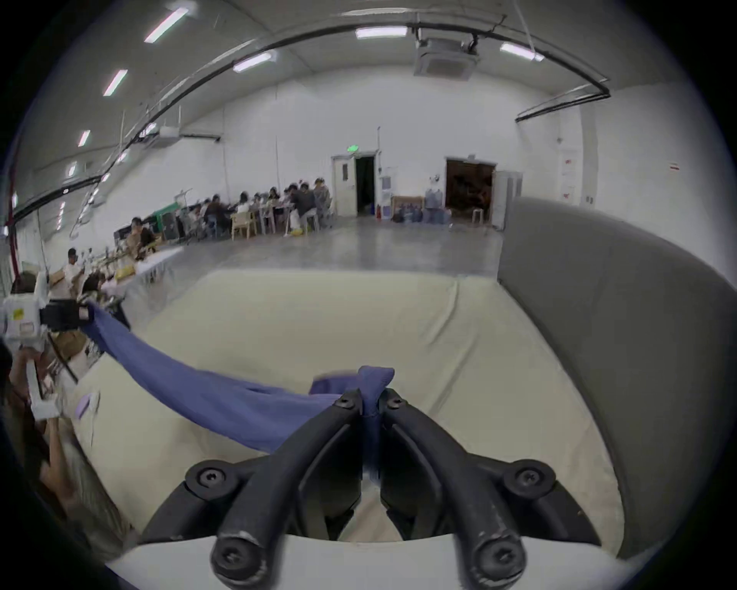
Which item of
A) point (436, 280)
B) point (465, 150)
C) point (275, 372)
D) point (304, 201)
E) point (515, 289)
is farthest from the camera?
point (465, 150)

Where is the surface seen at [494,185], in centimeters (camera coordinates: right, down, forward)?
(384.9, -332.2, 536.9)

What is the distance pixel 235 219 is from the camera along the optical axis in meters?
4.527

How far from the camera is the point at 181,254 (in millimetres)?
4381

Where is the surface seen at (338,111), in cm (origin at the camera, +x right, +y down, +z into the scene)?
(-91.6, -570.8, 516.2)

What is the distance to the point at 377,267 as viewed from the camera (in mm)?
2854

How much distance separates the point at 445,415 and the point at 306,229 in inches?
192.78

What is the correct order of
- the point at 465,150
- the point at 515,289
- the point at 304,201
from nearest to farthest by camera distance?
the point at 515,289, the point at 304,201, the point at 465,150

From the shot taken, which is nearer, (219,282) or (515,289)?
(515,289)

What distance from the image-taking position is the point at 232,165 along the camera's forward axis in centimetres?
622.6

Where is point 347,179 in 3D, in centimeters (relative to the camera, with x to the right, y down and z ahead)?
(-64.6, -367.8, 631.3)

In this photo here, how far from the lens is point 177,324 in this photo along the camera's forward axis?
0.782 m

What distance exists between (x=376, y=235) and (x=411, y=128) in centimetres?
390.7

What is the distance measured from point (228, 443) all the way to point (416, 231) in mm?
5186

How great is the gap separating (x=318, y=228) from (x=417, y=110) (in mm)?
4731

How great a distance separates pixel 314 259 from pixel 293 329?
2555mm

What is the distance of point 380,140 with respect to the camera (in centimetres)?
550.9

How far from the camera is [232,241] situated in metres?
4.779

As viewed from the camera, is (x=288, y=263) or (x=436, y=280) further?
(x=288, y=263)

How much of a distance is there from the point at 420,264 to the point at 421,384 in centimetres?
259.0

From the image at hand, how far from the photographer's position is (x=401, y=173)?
589.4cm

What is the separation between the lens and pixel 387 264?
117.49 inches

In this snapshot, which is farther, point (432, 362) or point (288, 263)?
point (288, 263)
